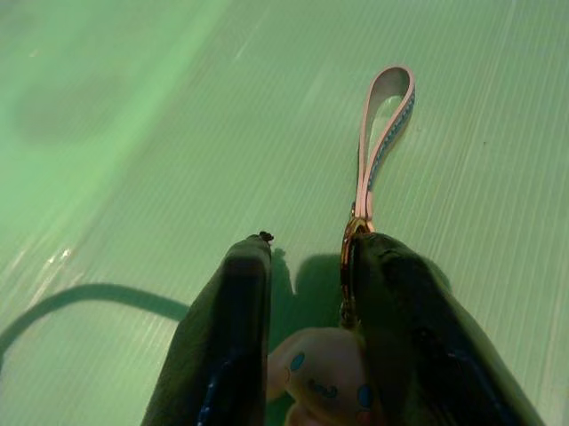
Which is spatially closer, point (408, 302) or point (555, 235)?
point (408, 302)

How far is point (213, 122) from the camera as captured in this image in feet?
0.468

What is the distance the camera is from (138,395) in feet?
0.341

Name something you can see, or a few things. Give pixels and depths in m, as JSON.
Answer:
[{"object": "white plush charm", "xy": [316, 373], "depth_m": 0.090}]

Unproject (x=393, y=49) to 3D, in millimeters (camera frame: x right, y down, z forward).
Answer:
(43, -64, 142)

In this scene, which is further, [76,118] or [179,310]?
[76,118]

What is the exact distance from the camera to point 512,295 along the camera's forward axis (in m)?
0.099

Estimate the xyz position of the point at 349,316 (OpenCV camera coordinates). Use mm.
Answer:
(18, 30, 99)

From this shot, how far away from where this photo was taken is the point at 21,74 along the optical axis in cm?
17.1

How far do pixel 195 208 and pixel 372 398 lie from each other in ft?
0.270

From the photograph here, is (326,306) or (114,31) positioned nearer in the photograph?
(326,306)

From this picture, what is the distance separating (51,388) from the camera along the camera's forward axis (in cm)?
10.9

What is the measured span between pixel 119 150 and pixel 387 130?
0.105 metres

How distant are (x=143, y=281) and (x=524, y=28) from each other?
0.169 m

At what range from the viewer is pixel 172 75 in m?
0.157

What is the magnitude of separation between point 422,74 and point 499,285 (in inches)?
3.15

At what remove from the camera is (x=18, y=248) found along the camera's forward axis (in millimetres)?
132

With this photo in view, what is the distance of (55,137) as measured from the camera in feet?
0.499
